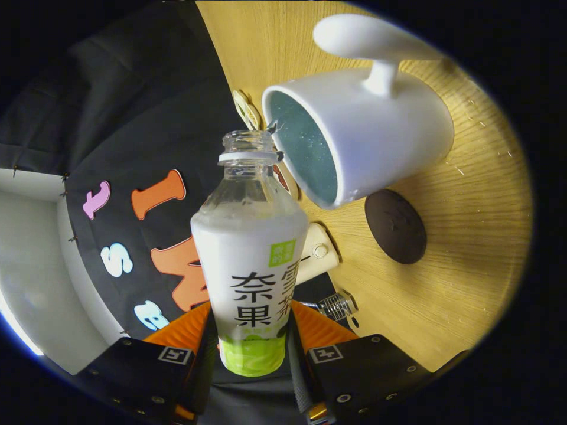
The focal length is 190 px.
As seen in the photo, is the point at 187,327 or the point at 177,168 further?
the point at 177,168

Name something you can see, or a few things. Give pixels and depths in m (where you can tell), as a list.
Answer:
- pale patterned disc (245, 109): 0.478 m
- clear bottle (250, 260)
- wooden table (465, 248)
- dark round coaster (396, 226): 0.226 m
- white cup (371, 133): 0.078 m

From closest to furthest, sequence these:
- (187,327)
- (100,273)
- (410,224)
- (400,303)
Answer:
(187,327) < (410,224) < (400,303) < (100,273)

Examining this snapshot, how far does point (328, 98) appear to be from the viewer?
0.242ft

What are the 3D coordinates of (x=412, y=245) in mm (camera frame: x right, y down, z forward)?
(168, 44, 205)

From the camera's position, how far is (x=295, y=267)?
0.09 m

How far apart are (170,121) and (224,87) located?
1.126 ft

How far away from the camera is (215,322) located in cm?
10.8

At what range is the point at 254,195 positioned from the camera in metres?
0.09

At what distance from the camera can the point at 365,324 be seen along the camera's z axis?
0.48m

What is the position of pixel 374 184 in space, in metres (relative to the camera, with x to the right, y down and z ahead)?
(0.051, -0.018, 0.098)

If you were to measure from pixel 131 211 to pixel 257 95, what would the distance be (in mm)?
781

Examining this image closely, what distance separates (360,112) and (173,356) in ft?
0.51

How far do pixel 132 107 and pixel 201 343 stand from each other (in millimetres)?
1275

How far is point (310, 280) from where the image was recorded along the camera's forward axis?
2.345ft

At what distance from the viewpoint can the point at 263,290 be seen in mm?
85

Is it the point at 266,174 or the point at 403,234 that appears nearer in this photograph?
the point at 266,174

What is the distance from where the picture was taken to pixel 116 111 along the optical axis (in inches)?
25.07
